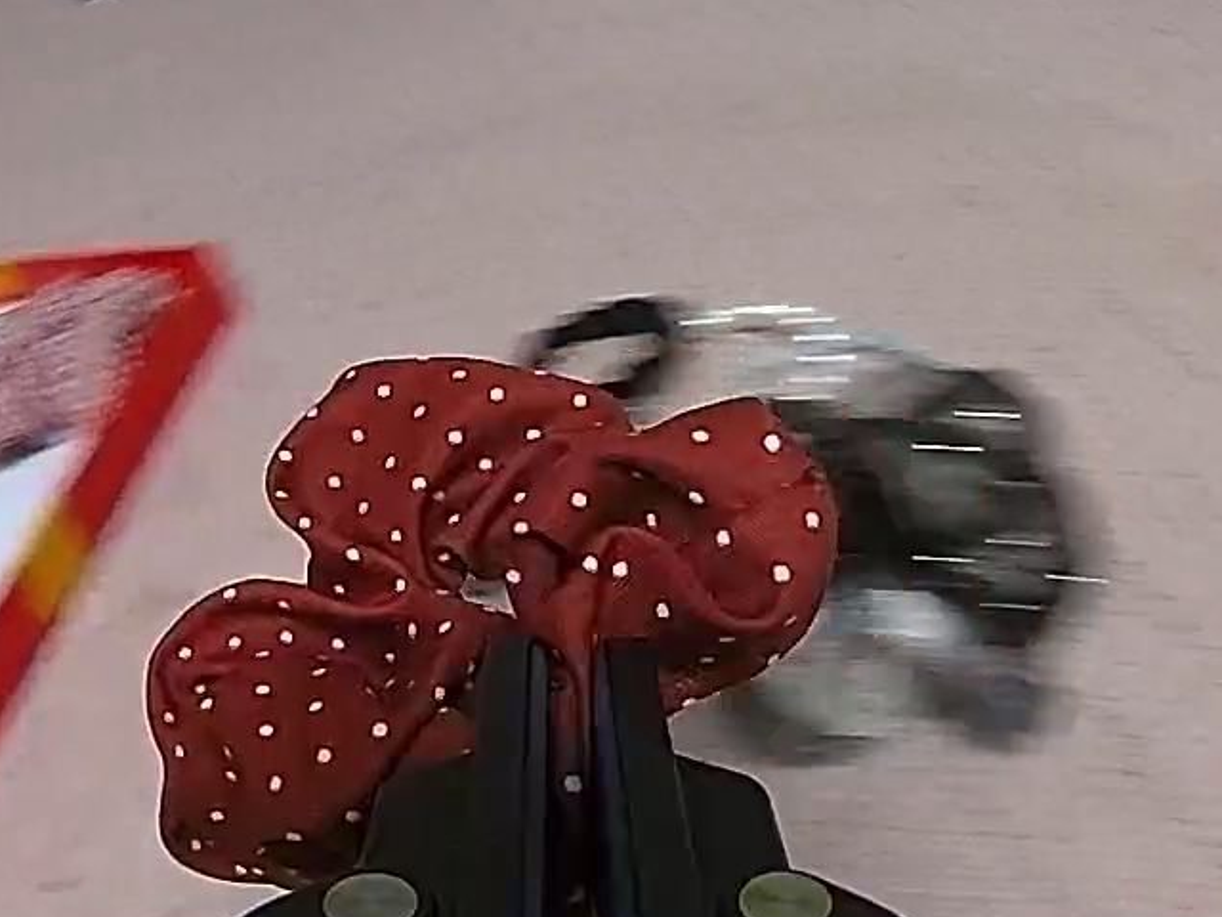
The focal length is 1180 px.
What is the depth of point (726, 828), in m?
0.090
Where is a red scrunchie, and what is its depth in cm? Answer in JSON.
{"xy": [434, 472], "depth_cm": 14.2}
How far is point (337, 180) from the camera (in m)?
0.487
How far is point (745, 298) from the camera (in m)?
0.366
